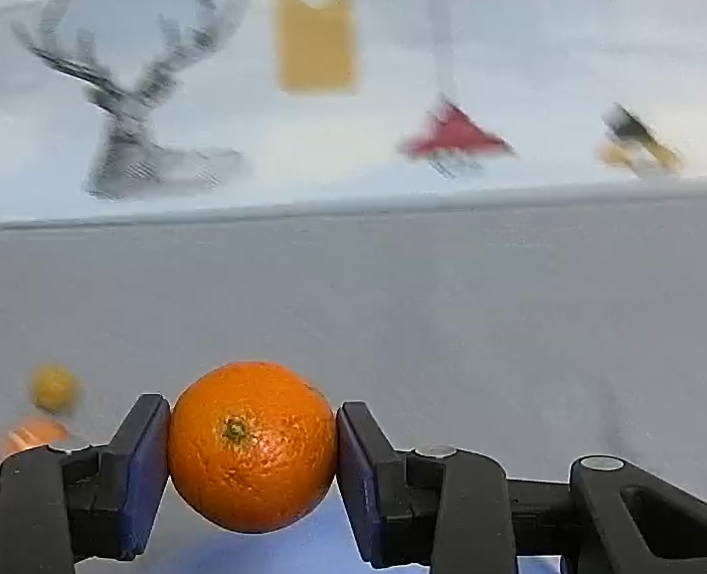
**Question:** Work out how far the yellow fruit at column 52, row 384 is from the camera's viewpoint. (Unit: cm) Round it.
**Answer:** 38 centimetres

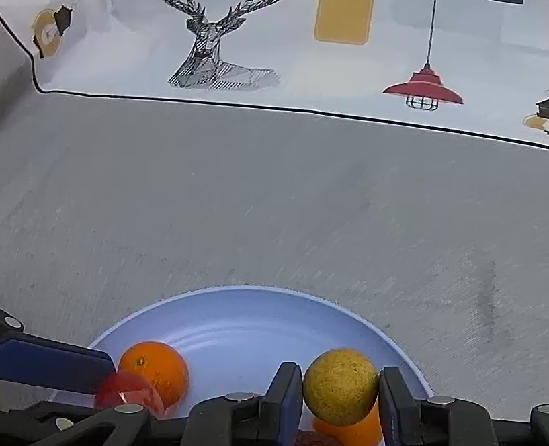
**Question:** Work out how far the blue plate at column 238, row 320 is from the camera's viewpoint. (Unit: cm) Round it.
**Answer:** 28 centimetres

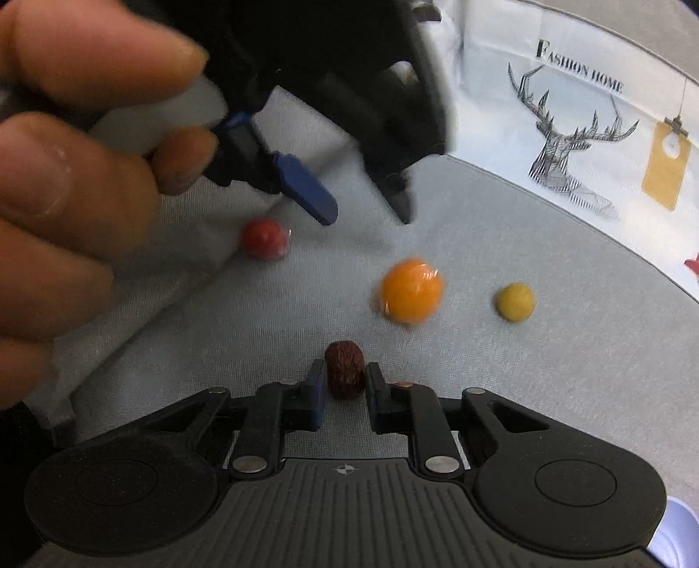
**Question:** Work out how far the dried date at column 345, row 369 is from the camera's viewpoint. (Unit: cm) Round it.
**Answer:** 14 centimetres

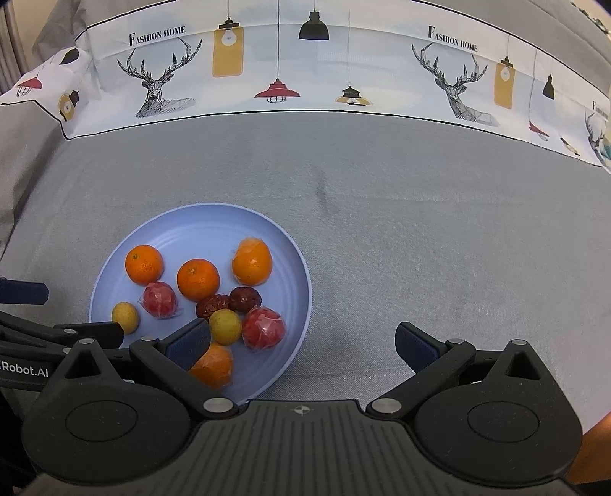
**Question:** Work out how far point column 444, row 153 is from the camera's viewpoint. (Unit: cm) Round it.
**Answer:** 38 centimetres

